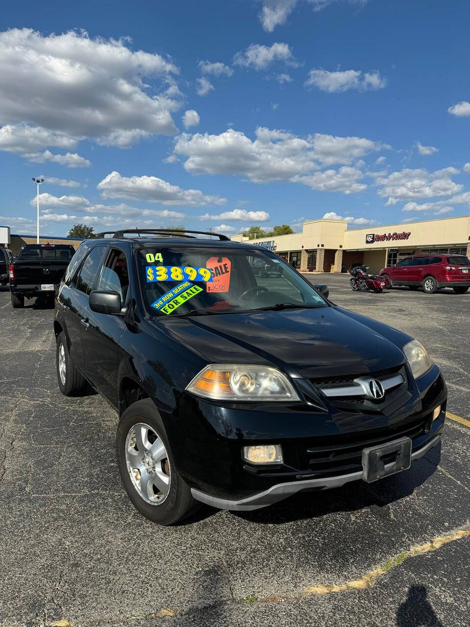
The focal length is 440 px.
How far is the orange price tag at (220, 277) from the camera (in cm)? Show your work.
Opposite edges: (218, 257), (218, 293)
Actual span ~ 29.5 cm
Span in pixels = 293 - 257 = 36 px
Depth = focal length * actual span / span in pixels = 440 * 29.5 / 36 = 360.6 cm
